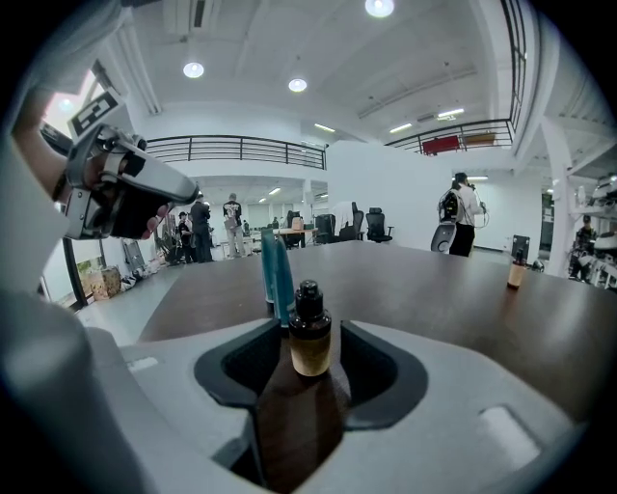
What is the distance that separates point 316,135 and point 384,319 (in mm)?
7947

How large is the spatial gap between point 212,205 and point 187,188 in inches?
287.96

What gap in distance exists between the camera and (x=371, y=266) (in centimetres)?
35.4

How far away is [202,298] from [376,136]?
9312mm

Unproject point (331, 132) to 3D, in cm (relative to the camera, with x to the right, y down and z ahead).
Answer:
(97.0, -554.5, 575.6)

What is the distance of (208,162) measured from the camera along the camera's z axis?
10.277 feet

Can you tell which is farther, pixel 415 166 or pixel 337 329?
pixel 415 166

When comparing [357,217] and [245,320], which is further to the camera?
[357,217]

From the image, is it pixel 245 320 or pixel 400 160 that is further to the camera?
pixel 400 160

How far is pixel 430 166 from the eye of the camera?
7.682ft

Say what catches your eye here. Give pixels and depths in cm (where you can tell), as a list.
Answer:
- distant bottle (517,270)
- small amber bottle (311,334): 8.8 cm

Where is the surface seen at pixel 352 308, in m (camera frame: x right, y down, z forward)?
(0.057, 0.080, 0.188)

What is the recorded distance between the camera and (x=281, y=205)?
23.491 feet

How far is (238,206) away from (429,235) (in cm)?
440.3

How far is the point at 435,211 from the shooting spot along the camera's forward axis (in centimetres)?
247.5

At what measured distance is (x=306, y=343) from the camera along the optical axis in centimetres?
8.9

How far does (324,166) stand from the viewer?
5.137 metres

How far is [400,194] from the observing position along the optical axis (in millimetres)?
3018
